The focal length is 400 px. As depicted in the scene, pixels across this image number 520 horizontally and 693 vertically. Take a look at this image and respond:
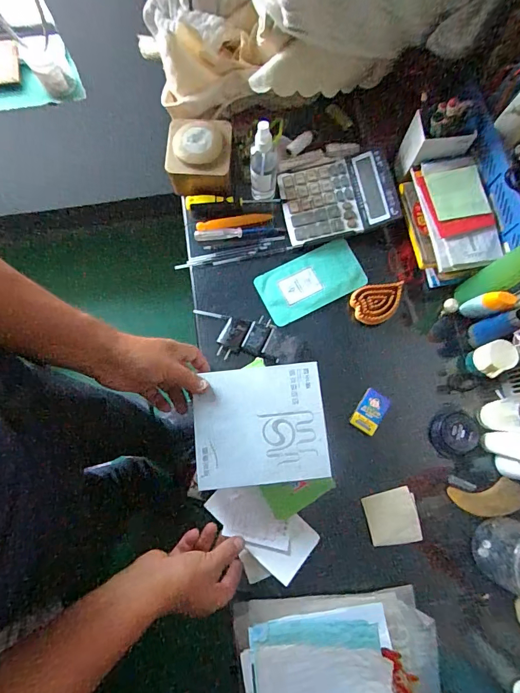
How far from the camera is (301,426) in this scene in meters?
0.506

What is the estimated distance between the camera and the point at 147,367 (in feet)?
1.561

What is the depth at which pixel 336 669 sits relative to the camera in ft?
1.459

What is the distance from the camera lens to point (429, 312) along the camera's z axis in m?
0.634

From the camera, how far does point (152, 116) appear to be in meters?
1.038

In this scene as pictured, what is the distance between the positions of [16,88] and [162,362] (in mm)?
997

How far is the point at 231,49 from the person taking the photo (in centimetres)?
60.7

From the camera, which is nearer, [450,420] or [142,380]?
[142,380]

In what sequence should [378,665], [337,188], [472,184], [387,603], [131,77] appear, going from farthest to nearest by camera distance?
1. [131,77]
2. [337,188]
3. [472,184]
4. [387,603]
5. [378,665]

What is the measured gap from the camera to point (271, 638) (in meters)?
0.470

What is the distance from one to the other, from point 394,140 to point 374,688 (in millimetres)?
745

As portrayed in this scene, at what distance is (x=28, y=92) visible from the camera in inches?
40.01

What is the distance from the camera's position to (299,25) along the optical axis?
50.8 centimetres

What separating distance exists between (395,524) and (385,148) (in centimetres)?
57.7

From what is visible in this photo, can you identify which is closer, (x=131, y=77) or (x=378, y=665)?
(x=378, y=665)

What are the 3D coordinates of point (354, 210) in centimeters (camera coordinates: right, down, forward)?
(15.1, -21.7, 63.6)

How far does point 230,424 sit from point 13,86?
109.3cm

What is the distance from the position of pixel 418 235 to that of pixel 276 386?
1.047ft

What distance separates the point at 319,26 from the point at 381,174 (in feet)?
0.726

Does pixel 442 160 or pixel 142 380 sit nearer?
pixel 142 380

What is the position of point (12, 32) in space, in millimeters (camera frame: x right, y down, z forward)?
(-525, -666, 845)

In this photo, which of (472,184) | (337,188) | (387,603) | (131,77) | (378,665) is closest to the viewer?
(378,665)

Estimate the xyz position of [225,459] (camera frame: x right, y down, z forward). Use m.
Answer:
(-0.043, 0.140, 0.496)
